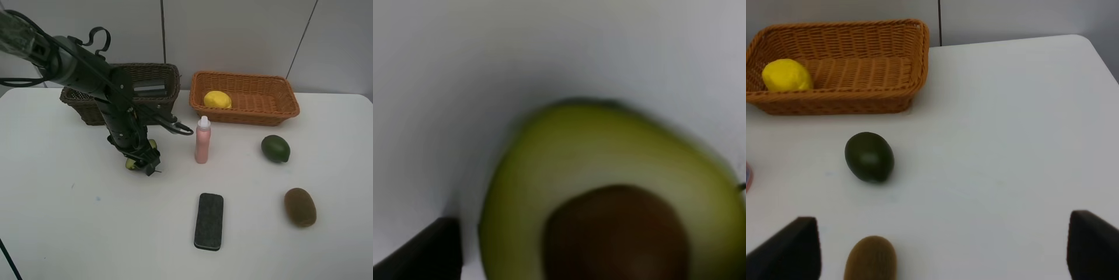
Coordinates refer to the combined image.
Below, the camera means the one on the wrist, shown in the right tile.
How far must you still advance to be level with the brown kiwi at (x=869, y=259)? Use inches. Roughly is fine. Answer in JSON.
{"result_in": 7}
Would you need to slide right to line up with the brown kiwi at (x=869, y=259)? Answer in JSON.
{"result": false}
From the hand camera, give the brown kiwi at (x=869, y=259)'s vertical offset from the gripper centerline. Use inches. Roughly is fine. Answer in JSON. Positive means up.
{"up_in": -7}
